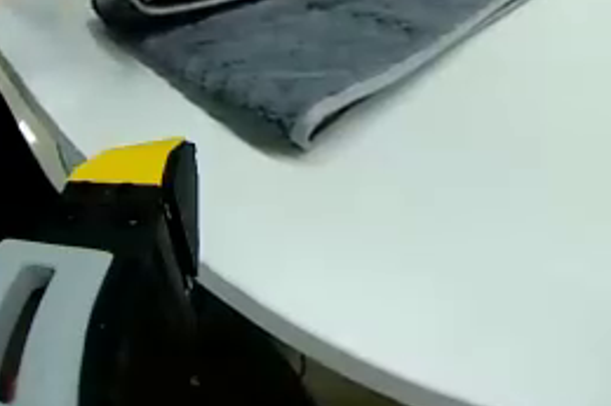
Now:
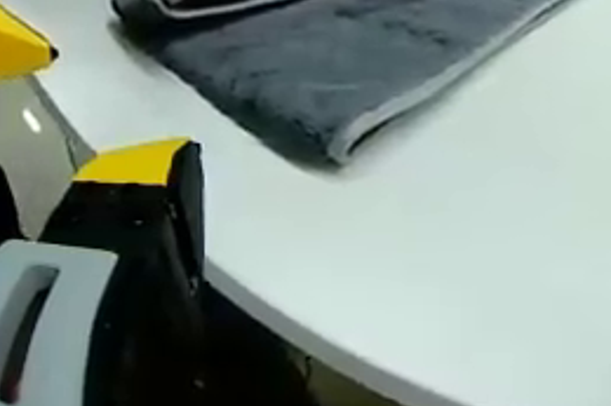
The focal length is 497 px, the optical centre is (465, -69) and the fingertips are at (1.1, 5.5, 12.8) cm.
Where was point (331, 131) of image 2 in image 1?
[292, 116]
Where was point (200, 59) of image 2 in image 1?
[173, 53]
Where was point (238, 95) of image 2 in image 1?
[208, 85]
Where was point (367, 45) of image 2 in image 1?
[336, 35]
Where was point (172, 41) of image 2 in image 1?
[148, 36]
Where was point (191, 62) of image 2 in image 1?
[164, 56]
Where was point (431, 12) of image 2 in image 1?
[401, 3]
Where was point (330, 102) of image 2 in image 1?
[292, 88]
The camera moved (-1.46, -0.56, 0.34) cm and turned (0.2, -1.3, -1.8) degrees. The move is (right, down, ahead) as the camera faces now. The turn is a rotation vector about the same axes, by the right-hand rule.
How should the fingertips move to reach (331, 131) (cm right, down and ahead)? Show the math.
In image 1: (292, 116)
Lens distortion: too large to triangulate
Depth by eye ≈ 18.4 cm
Right of the camera ≈ -5.4 cm
Down from the camera ≈ 8.1 cm
Offset = (right, down, depth) - fingertips = (-5.4, 8.1, 18.4) - (1.1, 5.5, 12.8) = (-6.5, 2.6, 5.6) cm
Would the fingertips close on that exact spot? no
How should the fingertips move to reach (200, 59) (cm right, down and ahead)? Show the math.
In image 1: (173, 53)
Lens distortion: too large to triangulate
Depth by eye ≈ 23.5 cm
Right of the camera ≈ -14.3 cm
Down from the camera ≈ 7.0 cm
Offset = (right, down, depth) - fingertips = (-14.3, 7.0, 23.5) - (1.1, 5.5, 12.8) = (-15.4, 1.5, 10.7) cm
Would the fingertips close on that exact spot? no
